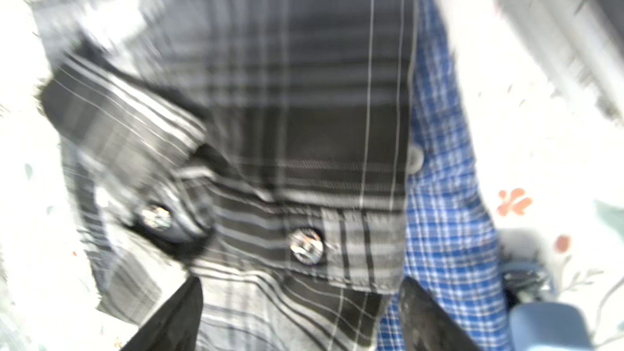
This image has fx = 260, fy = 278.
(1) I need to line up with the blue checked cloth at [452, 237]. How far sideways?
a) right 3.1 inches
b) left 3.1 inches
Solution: a
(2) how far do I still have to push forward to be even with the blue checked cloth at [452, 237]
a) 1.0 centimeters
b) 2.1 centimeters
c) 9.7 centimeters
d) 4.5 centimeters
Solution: d
